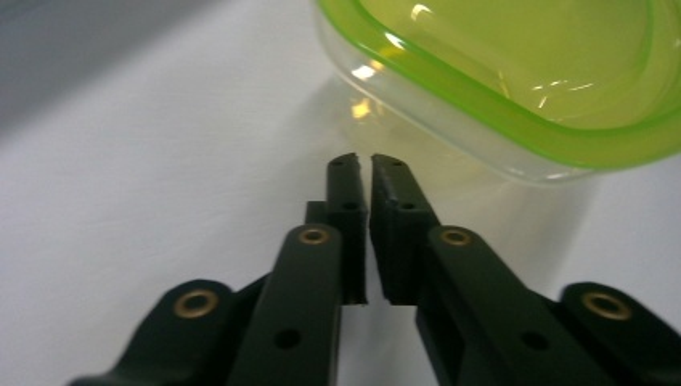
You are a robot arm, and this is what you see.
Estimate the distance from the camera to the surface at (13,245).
9.9 cm, roughly.
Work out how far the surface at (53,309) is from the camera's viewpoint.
That's 9.5 cm.
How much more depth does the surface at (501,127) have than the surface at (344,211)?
5.0 cm more distance.
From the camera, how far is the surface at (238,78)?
About 13.1 cm.
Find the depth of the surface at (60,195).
Looks like 10.6 cm.
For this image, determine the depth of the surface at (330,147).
Its depth is about 12.6 cm.
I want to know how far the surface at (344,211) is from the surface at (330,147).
Approximately 5.1 cm.
